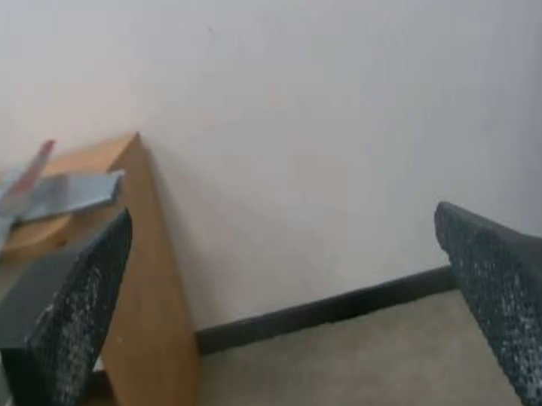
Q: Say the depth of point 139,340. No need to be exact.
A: Around 585 mm.
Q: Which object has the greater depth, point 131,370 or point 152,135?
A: Point 152,135, it's more distant.
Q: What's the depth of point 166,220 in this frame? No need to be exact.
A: Roughly 788 mm from the viewpoint.
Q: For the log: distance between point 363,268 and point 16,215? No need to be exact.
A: Around 686 mm, point to point.
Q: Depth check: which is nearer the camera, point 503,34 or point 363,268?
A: It's point 503,34.
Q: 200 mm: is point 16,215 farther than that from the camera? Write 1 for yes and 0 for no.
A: 1
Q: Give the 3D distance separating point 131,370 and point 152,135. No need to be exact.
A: About 348 mm.
